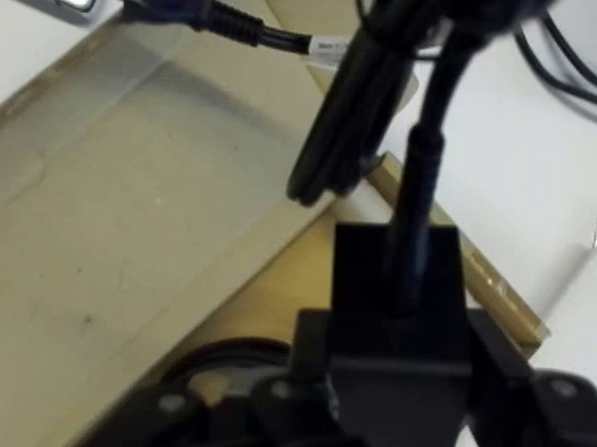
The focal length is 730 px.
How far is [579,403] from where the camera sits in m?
0.12

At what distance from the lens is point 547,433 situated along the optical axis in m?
0.12

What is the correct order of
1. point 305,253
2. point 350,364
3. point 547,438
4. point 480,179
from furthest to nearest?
point 480,179 > point 305,253 > point 350,364 > point 547,438

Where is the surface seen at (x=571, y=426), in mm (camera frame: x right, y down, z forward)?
(43, 32, 115)

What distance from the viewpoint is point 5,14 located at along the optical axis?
352mm

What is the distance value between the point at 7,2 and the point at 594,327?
0.34 m

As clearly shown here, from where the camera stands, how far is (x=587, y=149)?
16.30 inches

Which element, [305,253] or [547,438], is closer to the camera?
[547,438]

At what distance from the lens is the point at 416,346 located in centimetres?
14.3

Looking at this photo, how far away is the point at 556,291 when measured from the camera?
1.316ft

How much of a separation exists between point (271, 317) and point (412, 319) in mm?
204

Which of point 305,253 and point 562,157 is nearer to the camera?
point 305,253

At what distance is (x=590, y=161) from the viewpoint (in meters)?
0.41

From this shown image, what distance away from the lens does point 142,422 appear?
11.1cm

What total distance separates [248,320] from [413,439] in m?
0.20

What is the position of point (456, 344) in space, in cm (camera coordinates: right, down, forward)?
(3.1, 2.4, 14.4)

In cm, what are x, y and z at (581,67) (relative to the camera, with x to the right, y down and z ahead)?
(15.3, -8.4, 41.3)

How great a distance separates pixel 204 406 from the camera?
0.387 ft

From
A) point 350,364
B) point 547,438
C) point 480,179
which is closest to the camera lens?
point 547,438

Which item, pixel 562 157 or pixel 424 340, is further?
pixel 562 157

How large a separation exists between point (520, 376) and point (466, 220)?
0.27m

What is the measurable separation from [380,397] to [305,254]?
20.9 centimetres
